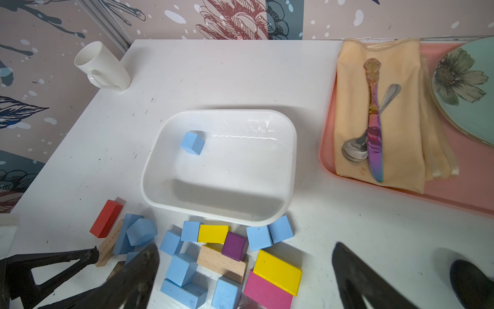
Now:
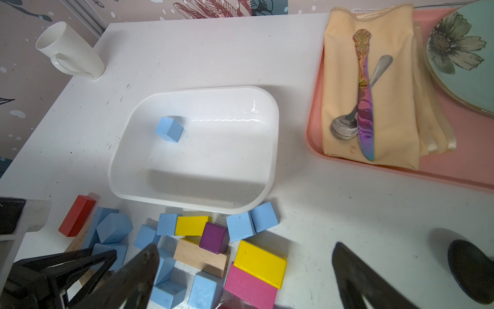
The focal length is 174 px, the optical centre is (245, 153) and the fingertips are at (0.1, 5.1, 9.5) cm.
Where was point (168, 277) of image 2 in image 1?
[191, 280]
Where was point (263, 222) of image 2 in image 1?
[280, 234]
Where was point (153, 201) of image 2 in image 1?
[177, 209]
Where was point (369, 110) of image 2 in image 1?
[378, 135]
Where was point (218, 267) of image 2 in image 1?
[238, 273]
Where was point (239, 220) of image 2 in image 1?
[258, 231]
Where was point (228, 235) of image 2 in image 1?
[248, 245]
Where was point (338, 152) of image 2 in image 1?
[349, 173]
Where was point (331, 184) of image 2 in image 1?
[342, 202]
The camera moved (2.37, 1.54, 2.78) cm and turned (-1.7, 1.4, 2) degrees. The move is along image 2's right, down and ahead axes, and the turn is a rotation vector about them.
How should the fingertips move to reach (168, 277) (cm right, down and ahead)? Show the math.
In image 1: (191, 280)
Lens distortion: small
With the camera's turn undone = (191, 280) rotated by (1.7, -1.4, -2) degrees = (192, 275)
Shift in x = 192 - 168 = 24 px
Pixels from centre = 192 - 245 = -53 px
Depth = (focal length * move right - pixels from centre * move ahead) / shift = (174 * 2.37 - (-53) * 2.78) / 24 = (412.38 - (-147.34)) / 24 = 559.72 / 24 = 23.3 cm
Right of the camera ≈ -10.4 cm
Down from the camera ≈ 15.6 cm
From the fingertips = (right, down, depth) - fingertips = (-10.4, 15.6, 23.3) - (0.1, 5.1, 9.5) = (-10.5, 10.5, 13.8) cm
Is that point where the fingertips would close? no
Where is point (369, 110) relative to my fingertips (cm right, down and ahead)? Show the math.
In image 1: (378, 135)
Lens distortion: small, but non-square pixels can throw off triangulation
Depth by eye ≈ 24.4 cm
Right of the camera ≈ 17.5 cm
Down from the camera ≈ -5.6 cm
From the fingertips = (right, down, depth) - fingertips = (17.5, -5.6, 24.4) - (0.1, 5.1, 9.5) = (17.4, -10.7, 14.9) cm
Is that point where the fingertips would close? no
